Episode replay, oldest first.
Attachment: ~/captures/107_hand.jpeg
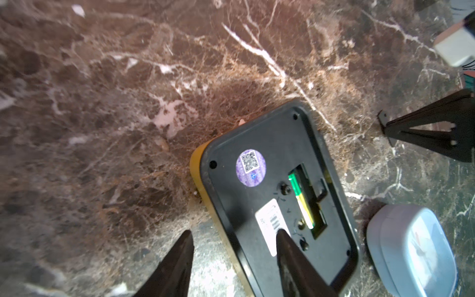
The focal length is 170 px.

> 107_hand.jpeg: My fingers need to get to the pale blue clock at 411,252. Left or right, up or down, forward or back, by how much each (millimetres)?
Right 190 mm, down 88 mm, forward 47 mm
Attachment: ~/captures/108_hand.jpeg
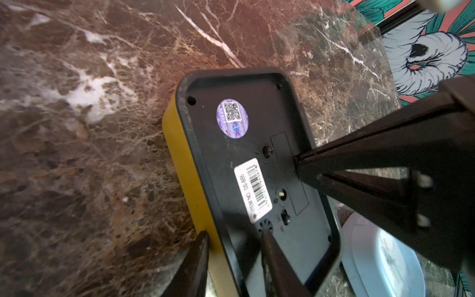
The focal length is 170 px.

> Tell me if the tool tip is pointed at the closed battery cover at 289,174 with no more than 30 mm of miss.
No
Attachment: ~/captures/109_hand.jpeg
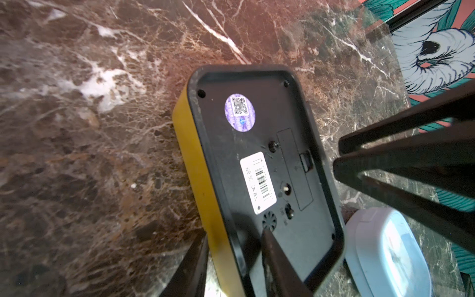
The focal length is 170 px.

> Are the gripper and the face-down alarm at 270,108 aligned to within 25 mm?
No
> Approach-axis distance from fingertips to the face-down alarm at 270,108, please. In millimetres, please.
57 mm
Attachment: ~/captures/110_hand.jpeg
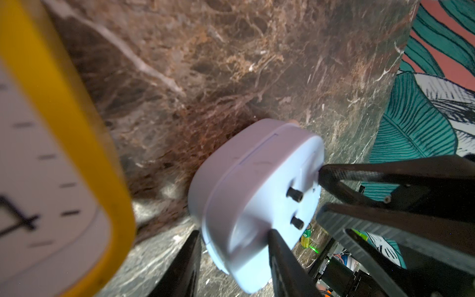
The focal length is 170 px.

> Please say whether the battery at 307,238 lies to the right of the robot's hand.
Yes
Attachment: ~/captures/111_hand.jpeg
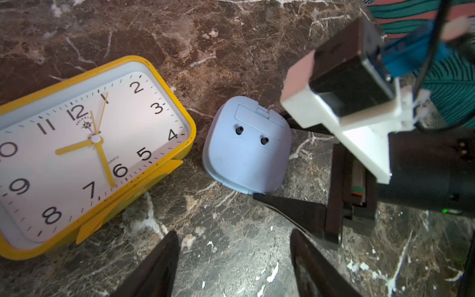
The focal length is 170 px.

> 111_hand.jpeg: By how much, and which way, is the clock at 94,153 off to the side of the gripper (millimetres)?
Left 114 mm
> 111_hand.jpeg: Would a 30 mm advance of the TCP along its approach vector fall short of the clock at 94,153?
Yes
